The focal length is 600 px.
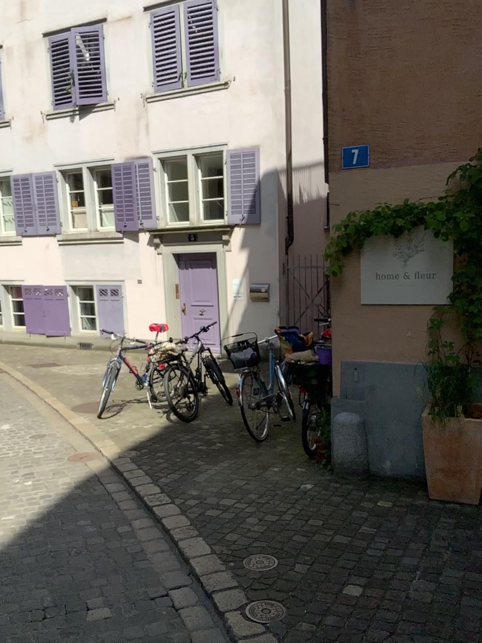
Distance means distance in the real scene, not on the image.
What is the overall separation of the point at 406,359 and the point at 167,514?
2087 millimetres

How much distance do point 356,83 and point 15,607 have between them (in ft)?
13.1

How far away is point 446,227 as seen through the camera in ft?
13.4

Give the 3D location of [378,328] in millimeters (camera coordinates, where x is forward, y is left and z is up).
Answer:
(4630, -1056, -55)

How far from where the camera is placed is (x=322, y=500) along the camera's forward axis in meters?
4.18

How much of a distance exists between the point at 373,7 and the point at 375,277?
6.31 ft

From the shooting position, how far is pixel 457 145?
4225 millimetres

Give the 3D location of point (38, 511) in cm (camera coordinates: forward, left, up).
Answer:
(418, 142, -133)

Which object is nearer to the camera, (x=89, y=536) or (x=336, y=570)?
(x=336, y=570)

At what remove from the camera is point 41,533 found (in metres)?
3.79

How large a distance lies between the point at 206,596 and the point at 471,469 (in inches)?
82.7

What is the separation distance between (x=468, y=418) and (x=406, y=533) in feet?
3.30

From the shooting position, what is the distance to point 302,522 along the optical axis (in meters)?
3.77

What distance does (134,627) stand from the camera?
8.94ft

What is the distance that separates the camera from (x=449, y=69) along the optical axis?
419 cm

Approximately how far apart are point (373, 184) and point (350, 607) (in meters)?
2.93

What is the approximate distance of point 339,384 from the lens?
483 centimetres

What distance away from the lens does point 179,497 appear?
14.1ft

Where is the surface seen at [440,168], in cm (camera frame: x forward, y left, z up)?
(428, -141, 108)
